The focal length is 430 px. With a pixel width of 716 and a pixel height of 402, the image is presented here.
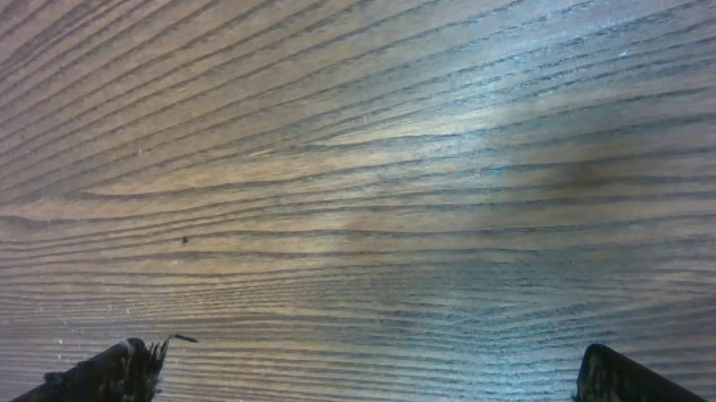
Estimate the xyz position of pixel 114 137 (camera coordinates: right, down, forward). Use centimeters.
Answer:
(-12.2, -3.2, 21.7)

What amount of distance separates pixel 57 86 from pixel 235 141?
0.371ft

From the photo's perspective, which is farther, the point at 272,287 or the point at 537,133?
the point at 272,287

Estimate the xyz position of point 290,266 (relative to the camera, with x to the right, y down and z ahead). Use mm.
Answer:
(-30, 29, 190)

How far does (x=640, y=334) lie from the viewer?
0.142m

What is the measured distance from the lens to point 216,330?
0.697 feet

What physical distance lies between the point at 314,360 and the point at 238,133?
107 millimetres

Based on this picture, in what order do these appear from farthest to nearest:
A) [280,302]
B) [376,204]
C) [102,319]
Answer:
[102,319] > [280,302] > [376,204]

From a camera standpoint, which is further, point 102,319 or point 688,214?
point 102,319

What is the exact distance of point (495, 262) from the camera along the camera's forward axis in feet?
0.513

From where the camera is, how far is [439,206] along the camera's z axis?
6.33 inches

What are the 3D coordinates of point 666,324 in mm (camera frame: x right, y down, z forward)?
(104, 42, 138)

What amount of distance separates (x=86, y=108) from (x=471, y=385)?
0.740 feet

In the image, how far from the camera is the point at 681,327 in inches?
5.38

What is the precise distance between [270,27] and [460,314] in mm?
138

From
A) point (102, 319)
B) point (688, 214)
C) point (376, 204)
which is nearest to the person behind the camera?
point (688, 214)

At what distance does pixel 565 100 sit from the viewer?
5.49 inches

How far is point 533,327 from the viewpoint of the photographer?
0.508ft

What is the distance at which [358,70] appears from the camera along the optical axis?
16.4 cm

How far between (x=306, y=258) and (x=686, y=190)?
14.1 cm

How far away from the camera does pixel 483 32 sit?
146 millimetres

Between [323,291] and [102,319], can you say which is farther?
[102,319]

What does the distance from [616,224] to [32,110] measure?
286mm
